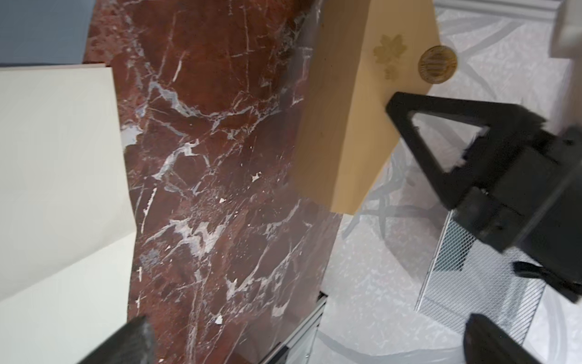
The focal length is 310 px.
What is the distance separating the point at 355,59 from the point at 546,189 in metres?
0.14

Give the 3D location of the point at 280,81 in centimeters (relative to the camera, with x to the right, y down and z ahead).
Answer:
(-1.0, -9.7, 31.2)

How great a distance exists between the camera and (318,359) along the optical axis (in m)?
0.85

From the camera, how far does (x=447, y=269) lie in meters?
0.60

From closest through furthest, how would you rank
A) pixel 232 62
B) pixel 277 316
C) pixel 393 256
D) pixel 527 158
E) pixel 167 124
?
pixel 527 158, pixel 167 124, pixel 232 62, pixel 277 316, pixel 393 256

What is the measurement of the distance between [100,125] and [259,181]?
0.19m

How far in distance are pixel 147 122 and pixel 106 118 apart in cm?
2.8

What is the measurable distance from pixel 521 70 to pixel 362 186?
62.2 cm

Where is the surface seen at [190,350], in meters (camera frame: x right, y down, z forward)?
(-0.102, 0.161, 0.342)

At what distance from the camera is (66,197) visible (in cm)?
17.5

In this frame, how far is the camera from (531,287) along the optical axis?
60.0 cm

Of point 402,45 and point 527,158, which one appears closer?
point 527,158

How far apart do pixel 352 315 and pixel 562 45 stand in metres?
0.75

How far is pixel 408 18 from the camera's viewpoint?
0.21 m

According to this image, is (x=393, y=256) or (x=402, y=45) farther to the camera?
(x=393, y=256)

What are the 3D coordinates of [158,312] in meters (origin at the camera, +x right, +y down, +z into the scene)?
(-0.110, 0.101, 0.276)

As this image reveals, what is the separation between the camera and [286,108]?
343mm

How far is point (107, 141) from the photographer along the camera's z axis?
0.594 feet

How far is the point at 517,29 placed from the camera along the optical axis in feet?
2.02

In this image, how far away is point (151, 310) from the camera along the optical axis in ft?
0.88

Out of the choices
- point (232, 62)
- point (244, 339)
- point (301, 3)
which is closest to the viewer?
point (232, 62)

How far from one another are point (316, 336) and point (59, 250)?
775 mm

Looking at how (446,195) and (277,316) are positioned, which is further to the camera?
(277,316)
